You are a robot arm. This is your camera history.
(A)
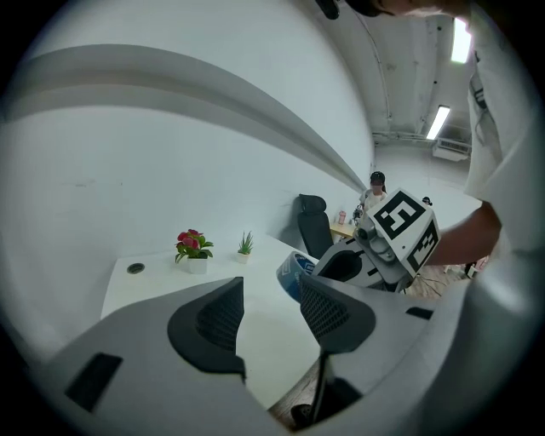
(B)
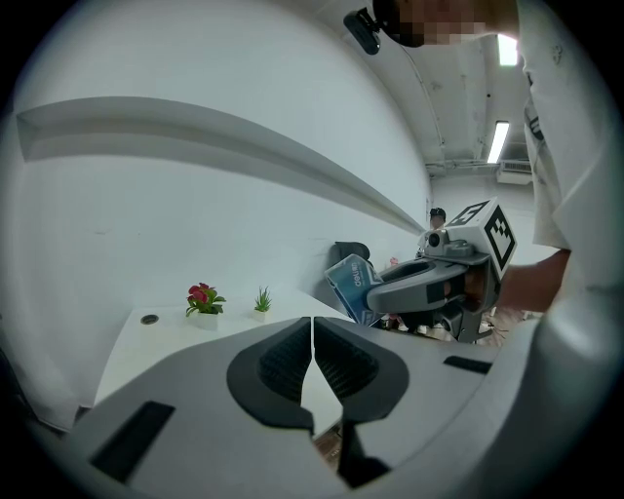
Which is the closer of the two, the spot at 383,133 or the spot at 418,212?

the spot at 383,133

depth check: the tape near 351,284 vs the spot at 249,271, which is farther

the spot at 249,271

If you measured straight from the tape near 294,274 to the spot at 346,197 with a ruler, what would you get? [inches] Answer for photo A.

about 89.0 in

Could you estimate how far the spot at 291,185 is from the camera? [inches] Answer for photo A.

about 36.6 in

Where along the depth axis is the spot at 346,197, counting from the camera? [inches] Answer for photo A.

about 79.8 in

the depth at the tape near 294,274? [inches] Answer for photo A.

about 7.0 in

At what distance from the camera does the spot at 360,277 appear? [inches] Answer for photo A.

about 5.3 in

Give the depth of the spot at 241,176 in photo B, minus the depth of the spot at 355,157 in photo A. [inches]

-37.6 in

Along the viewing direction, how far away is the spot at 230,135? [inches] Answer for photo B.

about 19.2 in

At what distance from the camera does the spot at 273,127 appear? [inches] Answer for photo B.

about 18.5 in

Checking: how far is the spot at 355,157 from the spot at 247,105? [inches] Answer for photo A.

about 65.0 in

